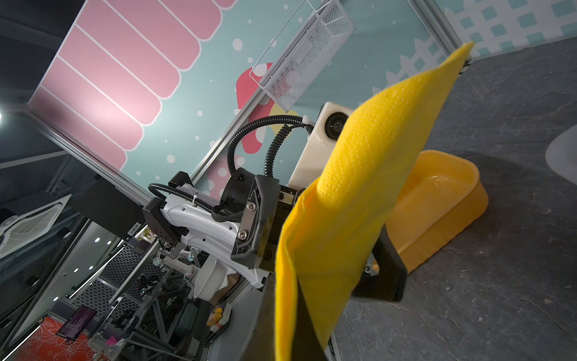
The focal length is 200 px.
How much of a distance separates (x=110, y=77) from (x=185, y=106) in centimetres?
22.8

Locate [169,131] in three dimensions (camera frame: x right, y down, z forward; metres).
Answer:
(-0.375, -0.129, 0.667)

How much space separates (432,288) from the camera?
0.316 metres

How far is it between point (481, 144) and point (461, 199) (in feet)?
0.615

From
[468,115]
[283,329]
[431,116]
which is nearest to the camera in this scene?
[283,329]

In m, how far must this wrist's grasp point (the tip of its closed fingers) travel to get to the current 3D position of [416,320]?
0.335

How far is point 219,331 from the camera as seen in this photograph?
2.430ft

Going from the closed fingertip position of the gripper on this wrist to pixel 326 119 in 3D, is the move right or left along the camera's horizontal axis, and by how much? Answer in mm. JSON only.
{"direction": "right", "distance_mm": 37}

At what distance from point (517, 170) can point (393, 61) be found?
46.4cm

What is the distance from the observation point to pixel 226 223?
313 mm

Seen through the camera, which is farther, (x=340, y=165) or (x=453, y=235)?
(x=453, y=235)

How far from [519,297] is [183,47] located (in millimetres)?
846

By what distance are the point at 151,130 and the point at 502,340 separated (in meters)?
0.867

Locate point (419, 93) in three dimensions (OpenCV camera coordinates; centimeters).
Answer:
(4.8, -2.6, 7.1)

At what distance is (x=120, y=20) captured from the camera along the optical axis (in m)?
0.582

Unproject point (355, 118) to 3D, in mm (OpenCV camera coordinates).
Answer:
(28, -20, 79)

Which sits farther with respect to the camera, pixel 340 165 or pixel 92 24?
pixel 92 24

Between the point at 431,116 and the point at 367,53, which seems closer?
the point at 431,116

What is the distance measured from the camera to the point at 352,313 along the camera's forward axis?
395 millimetres

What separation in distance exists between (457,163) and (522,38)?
0.426m

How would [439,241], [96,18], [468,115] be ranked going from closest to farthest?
1. [439,241]
2. [468,115]
3. [96,18]

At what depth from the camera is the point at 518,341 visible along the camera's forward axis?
0.730ft

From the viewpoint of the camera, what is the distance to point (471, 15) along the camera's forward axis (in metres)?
0.541

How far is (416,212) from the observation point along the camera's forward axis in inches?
16.43

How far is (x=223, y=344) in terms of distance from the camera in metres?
0.679

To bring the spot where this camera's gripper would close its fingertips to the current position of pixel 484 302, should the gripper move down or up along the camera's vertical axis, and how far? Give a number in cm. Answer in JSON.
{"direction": "down", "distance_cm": 10.7}

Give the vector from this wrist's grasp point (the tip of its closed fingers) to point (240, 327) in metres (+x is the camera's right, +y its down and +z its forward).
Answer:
(-0.139, 0.424, 0.568)
